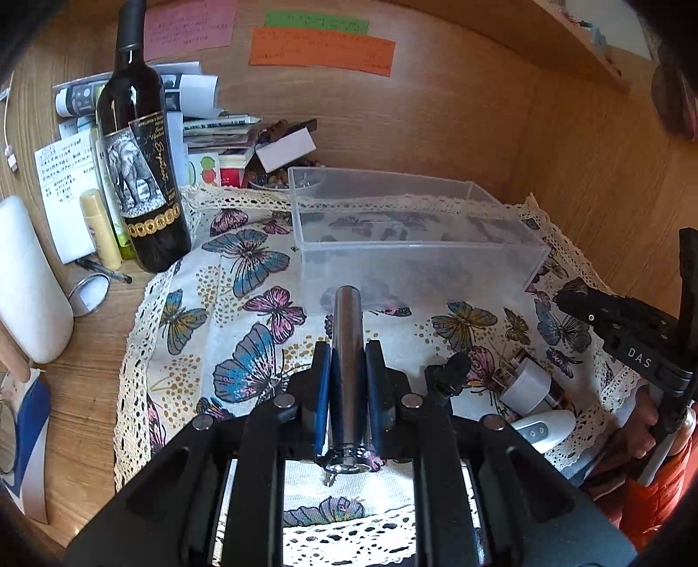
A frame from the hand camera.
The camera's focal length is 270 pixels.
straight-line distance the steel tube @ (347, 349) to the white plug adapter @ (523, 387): 14 centimeters.
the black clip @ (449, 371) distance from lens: 17 centimeters.
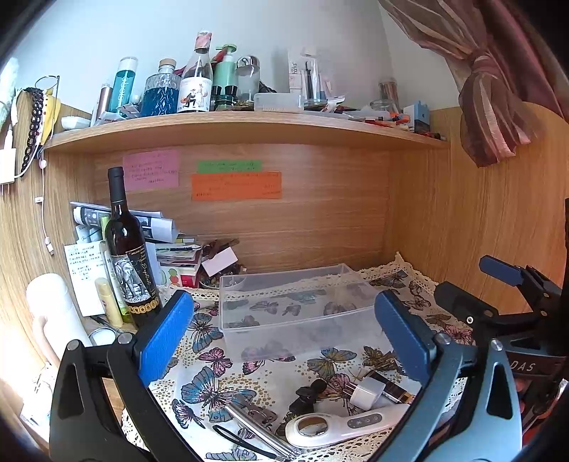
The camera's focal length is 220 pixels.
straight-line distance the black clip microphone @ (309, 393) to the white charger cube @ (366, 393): 7 centimeters.
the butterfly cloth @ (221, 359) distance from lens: 27 centimeters.
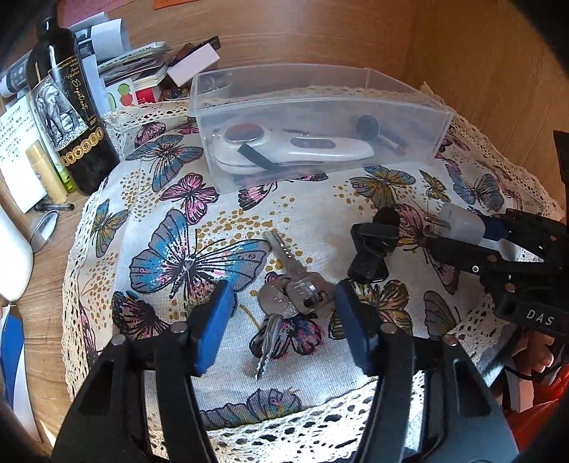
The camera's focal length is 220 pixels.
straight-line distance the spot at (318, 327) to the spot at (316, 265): 4 centimeters.
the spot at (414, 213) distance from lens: 16 centimeters.
